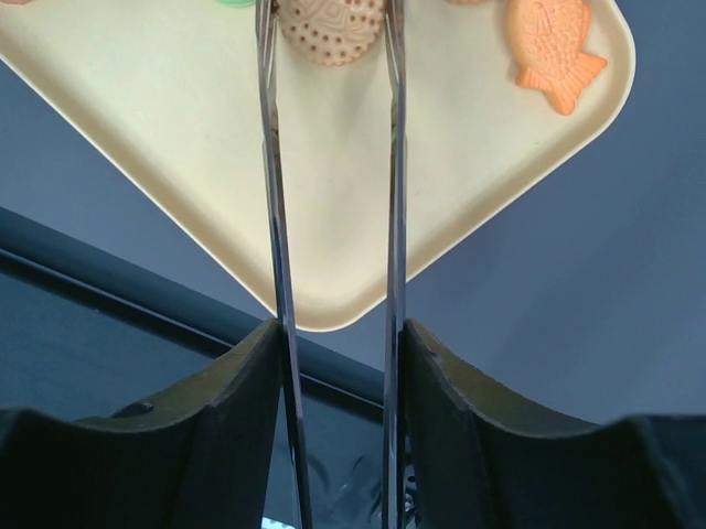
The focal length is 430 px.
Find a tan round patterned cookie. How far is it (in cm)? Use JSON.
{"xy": [332, 32], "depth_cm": 18.9}
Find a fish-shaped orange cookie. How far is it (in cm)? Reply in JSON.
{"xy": [547, 30], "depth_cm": 18.4}
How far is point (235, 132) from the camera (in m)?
0.219
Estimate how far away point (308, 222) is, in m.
0.238
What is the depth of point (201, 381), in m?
0.089
